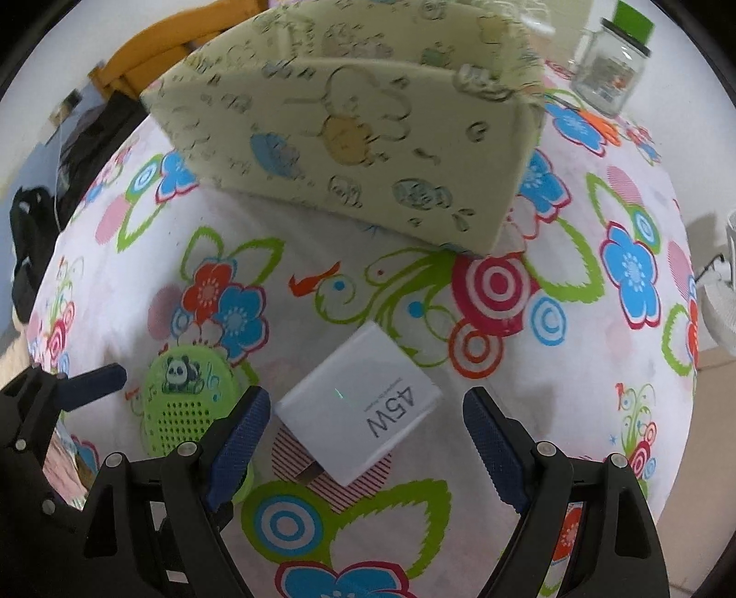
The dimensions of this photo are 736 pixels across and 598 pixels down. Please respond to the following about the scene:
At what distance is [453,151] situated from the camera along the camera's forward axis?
0.079m

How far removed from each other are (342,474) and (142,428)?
141mm

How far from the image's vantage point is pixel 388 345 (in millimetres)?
112

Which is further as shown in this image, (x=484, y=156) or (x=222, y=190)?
(x=222, y=190)

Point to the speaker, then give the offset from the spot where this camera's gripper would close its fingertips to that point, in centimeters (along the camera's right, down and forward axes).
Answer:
(184, 404), offset (-10.0, 1.3, -0.3)

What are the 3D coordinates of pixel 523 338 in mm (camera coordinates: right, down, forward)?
(84, 12, 133)

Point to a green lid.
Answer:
(633, 22)

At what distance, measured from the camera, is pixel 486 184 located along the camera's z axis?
0.282 feet

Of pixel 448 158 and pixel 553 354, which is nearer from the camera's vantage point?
pixel 448 158

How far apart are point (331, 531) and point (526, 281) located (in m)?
0.171

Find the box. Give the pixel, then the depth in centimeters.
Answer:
[359,128], 8.4 centimeters

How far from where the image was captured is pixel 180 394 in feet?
0.417

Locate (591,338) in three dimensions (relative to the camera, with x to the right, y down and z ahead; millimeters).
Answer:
(134, 14, 129)

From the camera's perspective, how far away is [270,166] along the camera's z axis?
0.123 metres

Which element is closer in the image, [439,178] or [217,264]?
[439,178]

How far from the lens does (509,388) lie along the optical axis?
0.418 ft

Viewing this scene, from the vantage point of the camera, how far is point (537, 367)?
5.06 inches

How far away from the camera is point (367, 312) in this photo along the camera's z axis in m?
0.142

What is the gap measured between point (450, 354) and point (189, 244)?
17.8cm

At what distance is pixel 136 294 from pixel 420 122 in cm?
20.8
